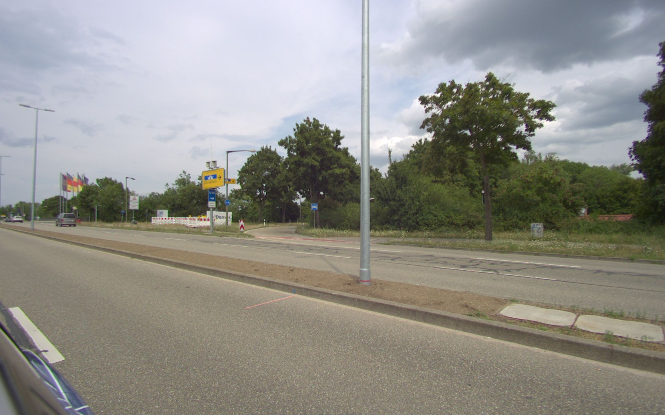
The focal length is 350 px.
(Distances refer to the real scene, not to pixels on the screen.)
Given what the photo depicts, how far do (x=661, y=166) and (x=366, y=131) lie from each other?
20.4 metres

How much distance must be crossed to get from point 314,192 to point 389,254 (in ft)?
96.6

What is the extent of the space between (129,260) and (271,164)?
168 feet

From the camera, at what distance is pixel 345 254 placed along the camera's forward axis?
13.4 meters

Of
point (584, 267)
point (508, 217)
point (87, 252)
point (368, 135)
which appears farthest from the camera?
point (508, 217)

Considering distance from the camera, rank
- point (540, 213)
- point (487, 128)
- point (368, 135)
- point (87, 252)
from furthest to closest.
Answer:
1. point (540, 213)
2. point (487, 128)
3. point (87, 252)
4. point (368, 135)

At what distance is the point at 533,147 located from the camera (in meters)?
16.6

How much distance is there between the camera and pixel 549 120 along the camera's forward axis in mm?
15483

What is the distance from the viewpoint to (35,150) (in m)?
29.5

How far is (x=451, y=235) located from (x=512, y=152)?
748 centimetres

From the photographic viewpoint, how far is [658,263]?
1195 cm

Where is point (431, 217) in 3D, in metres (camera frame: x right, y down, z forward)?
(8.04, 0.83, 26.62)

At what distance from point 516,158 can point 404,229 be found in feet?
40.9

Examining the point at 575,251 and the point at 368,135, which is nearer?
the point at 368,135

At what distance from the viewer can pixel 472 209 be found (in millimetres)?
26027

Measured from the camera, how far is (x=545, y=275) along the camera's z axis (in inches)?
337

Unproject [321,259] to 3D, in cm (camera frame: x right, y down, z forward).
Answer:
(-18, 168, 1112)

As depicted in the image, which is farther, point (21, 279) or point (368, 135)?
point (21, 279)

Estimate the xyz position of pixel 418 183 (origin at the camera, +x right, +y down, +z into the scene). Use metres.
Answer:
(7.22, -1.76, 27.34)

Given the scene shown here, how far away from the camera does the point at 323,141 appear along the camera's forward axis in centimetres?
3568

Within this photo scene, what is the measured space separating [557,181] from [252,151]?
84.7 ft

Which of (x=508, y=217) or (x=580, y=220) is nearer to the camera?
(x=580, y=220)

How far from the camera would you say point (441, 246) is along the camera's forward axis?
60.9 ft
